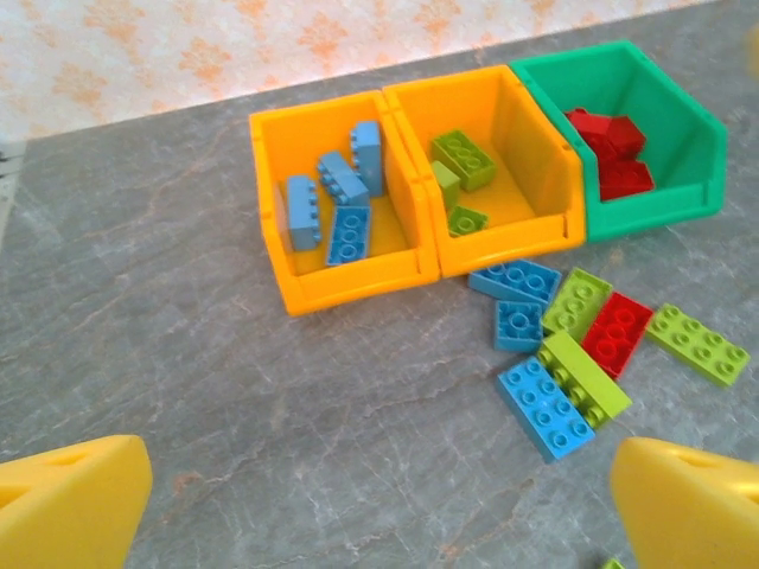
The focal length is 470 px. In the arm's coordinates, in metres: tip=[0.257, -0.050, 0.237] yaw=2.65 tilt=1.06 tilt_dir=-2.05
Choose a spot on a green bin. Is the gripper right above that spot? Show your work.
Green bin: pixel (658, 208)
Going straight down, the gripper lands at: (394, 557)
Error right in the picture ≈ 0.217 m
Error up in the picture ≈ 0.239 m
Picture right, in the arm's axes = (cos(yaw), sin(yaw)) = (cos(2.65), sin(2.65)) = (-0.882, 0.472)
Picture up, in the arm's axes = (-sin(yaw), cos(yaw)) = (-0.472, -0.882)
Move = error right × picture right + error up × picture up = 0.217 × (-0.882, 0.472) + 0.239 × (-0.472, -0.882) = (-0.304, -0.108) m
New position = tip + move = (0.257, -0.050) + (-0.304, -0.108) = (-0.047, -0.158) m
Distance to move = √((-0.304)² + (-0.108)²) = 0.323 m
Lined up (within 0.02 m)? 0.323 ≥ 0.02, so no
